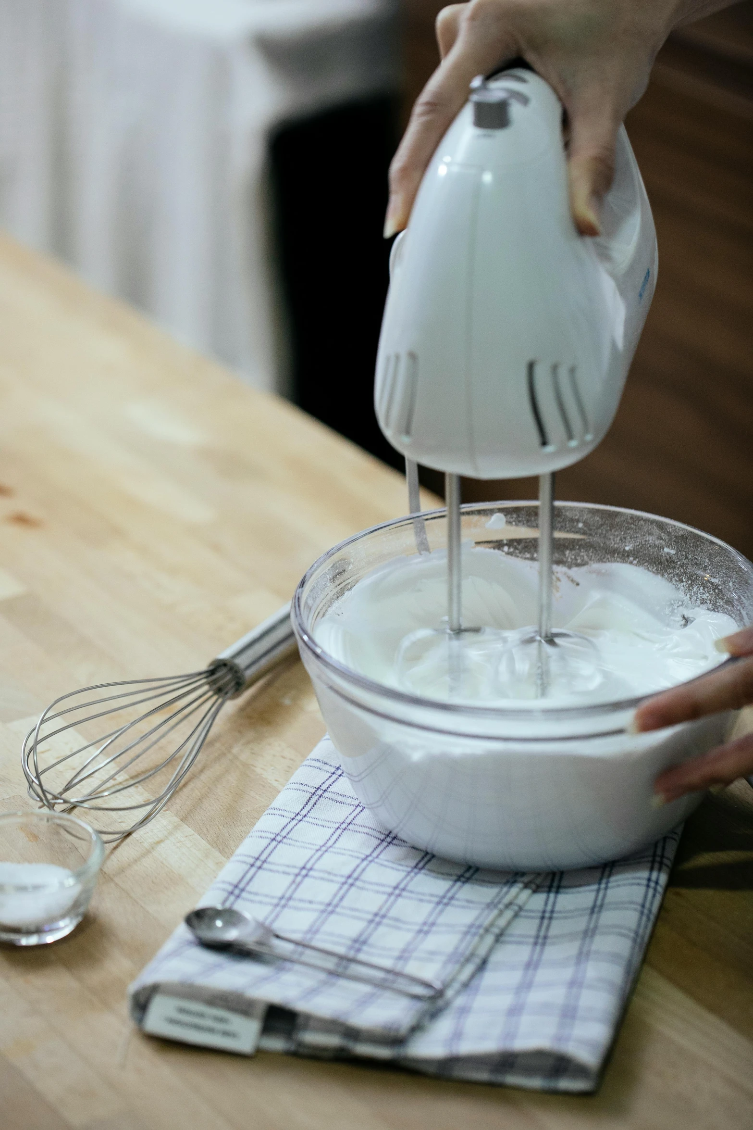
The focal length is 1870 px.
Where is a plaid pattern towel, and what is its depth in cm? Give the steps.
Location: (422, 928)
Edge pixels: (178, 928), (630, 977)
Apparent span = √((630 − 178)² + (977 − 928)²) = 455 px
Real span ≈ 20.0 cm
Depth = focal length × real span ÷ apparent span = 1870 × 20.0 ÷ 455 = 82.2 cm
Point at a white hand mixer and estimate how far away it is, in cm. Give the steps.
Location: (511, 321)
Edge pixels: (519, 68), (537, 692)
Apparent span = √((537 − 519)² + (692 − 68)²) = 624 px
Real span ≈ 25.4 cm
Depth = focal length × real span ÷ apparent span = 1870 × 25.4 ÷ 624 = 76.1 cm
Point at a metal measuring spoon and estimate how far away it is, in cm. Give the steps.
Location: (297, 951)
Edge pixels: (186, 918), (439, 995)
Apparent span = √((439 − 186)² + (995 − 918)²) = 264 px
Real span ≈ 11.6 cm
Depth = focal length × real span ÷ apparent span = 1870 × 11.6 ÷ 264 = 82.2 cm
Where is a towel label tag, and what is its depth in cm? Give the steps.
Location: (201, 1024)
Edge pixels: (147, 1011), (259, 1036)
Apparent span = √((259 − 147)² + (1036 − 1011)²) = 115 px
Real span ≈ 4.9 cm
Depth = focal length × real span ÷ apparent span = 1870 × 4.9 ÷ 115 = 79.7 cm
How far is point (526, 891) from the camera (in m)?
0.850
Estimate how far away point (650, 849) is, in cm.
87.3
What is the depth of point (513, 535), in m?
0.986
